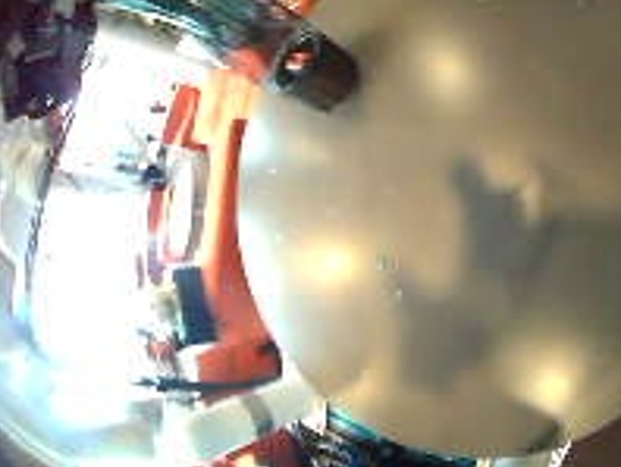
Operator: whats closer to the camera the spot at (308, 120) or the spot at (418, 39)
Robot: The spot at (418, 39) is nearer the lens.
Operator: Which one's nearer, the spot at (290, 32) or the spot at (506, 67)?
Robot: The spot at (506, 67), it seems.
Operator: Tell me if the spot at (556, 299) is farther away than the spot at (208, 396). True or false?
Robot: False.
